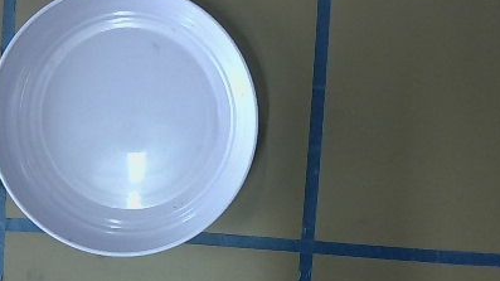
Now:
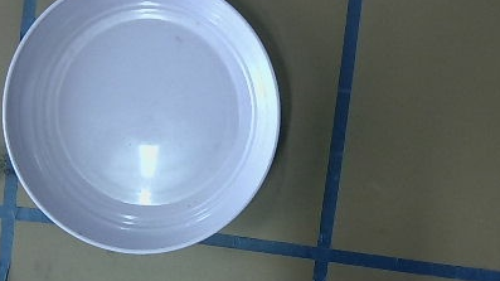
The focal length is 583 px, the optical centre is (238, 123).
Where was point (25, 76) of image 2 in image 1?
[8, 89]
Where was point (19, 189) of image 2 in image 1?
[8, 200]
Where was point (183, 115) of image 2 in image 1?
[164, 119]
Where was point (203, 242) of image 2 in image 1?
[190, 241]
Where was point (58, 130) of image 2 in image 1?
[43, 140]
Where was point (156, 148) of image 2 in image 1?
[140, 153]
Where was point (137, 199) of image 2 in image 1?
[125, 204]
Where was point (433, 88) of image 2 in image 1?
[404, 80]
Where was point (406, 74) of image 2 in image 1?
[377, 68]
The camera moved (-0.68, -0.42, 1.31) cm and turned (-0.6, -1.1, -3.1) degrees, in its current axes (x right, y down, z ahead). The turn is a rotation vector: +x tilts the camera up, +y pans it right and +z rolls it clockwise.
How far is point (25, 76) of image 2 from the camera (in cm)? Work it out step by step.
In image 1: (8, 89)
Lens distortion: small
Corrected for the turn = (8, 89) rotated by (0.6, 1.1, 3.1) degrees = (23, 71)
Shift in y = 71 - 76 = -5 px, too small to triangulate
Depth ≈ 42.5 cm
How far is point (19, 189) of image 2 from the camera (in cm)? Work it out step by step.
In image 1: (8, 200)
Lens distortion: small
Corrected for the turn = (8, 200) rotated by (0.6, 1.1, 3.1) degrees = (17, 181)
Shift in y = 181 - 189 = -8 px, too small to triangulate
Depth ≈ 44.7 cm
